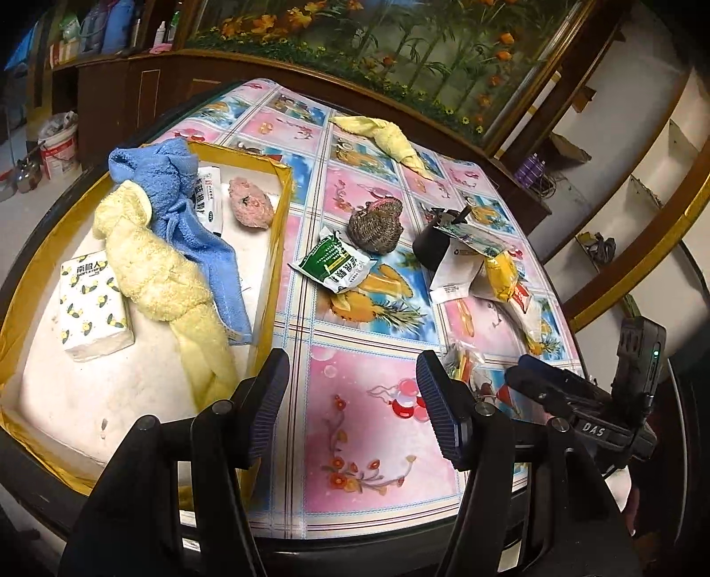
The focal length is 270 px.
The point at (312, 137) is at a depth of 42.5 cm.
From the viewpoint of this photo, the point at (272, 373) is 9.7 cm away.
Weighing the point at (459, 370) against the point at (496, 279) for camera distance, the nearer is the point at (459, 370).
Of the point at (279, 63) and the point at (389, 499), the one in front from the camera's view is the point at (389, 499).
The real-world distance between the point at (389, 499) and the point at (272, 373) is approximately 13.9 cm.
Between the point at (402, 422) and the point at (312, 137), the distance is 45.1 cm.
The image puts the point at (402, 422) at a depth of 19.3 cm.
